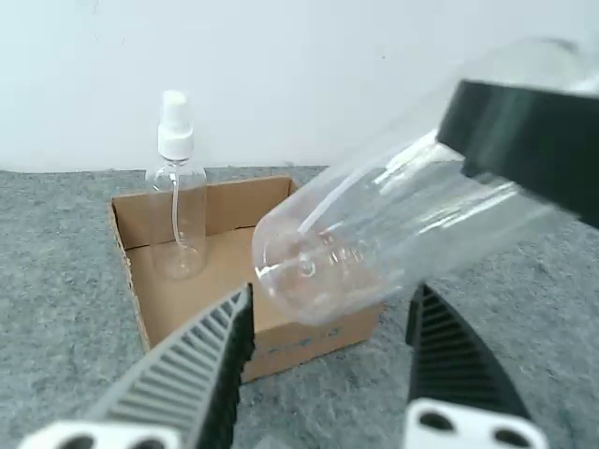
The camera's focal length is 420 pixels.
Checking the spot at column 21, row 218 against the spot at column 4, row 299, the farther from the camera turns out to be the spot at column 21, row 218.
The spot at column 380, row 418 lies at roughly thirteen inches from the camera.
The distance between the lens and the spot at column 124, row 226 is seventeen inches.
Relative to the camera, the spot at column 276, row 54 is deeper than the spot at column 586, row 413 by six inches.
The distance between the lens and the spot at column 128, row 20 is eighteen inches.
